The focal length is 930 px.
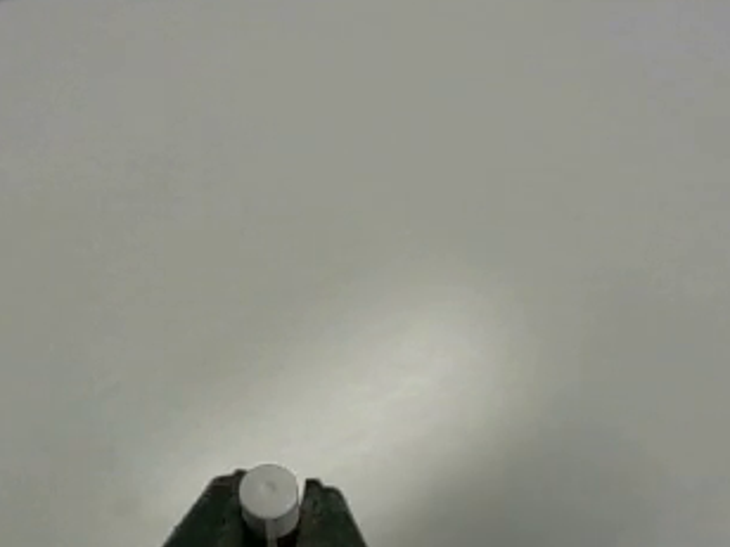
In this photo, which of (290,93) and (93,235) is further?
(290,93)

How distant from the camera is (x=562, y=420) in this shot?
16.99 inches

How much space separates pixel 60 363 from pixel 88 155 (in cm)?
9.2

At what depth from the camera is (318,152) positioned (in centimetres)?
43.5

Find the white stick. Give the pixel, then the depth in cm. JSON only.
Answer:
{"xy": [271, 496], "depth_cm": 12.6}

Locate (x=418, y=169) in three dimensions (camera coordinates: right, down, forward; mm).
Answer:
(25, -48, 449)

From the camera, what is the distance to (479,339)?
16.96 inches

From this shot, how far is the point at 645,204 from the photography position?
486mm

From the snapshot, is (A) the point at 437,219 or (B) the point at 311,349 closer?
(B) the point at 311,349

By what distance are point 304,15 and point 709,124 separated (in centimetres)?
22.7

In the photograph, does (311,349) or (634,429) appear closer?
(311,349)

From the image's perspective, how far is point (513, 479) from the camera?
41.4 cm

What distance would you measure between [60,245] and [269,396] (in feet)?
0.349

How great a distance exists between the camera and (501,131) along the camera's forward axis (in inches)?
18.57

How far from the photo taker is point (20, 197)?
382mm

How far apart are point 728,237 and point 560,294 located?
110 mm

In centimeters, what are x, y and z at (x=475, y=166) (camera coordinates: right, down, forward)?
(5.3, -5.0, 46.0)

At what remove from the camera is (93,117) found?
1.325 feet
